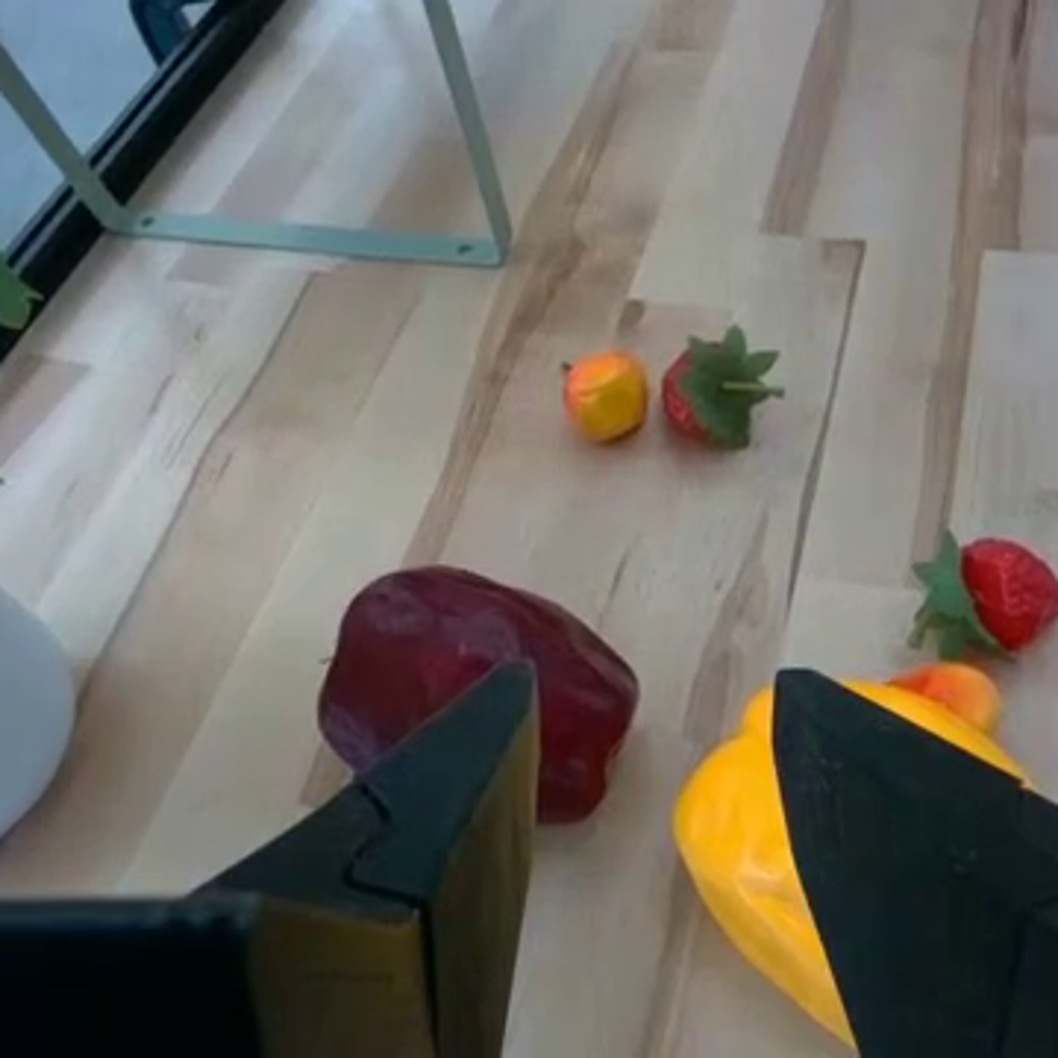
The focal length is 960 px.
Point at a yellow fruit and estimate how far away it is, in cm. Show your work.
Position in the image: (603, 395)
Edge pixels: (605, 354), (605, 442)
Apparent size = 442 - 354 = 88 px
Real size: about 3.0 cm
Distance = focal length * real size / apparent size = 960 * 3.0 / 88 = 32.7 cm
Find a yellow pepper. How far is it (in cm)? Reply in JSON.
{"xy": [727, 821], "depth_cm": 20.8}
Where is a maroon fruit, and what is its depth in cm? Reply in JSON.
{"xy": [433, 627], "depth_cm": 24.3}
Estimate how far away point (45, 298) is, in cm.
44.2
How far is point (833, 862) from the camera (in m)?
0.087
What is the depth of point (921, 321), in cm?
34.9
